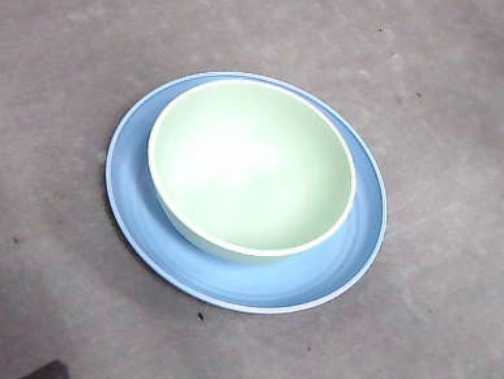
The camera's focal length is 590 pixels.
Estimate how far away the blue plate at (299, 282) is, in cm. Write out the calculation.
Physical span ≈ 20.4 cm
Opposite edges: (118, 128), (374, 256)
Span in pixels = √((374 − 118)² + (256 − 128)²) = 286 px
Distance = focal length × physical span / span in pixels = 590 × 20.4 / 286 = 42.1 cm
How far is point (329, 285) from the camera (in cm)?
40.7
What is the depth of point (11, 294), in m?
0.356
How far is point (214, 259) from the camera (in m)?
0.396
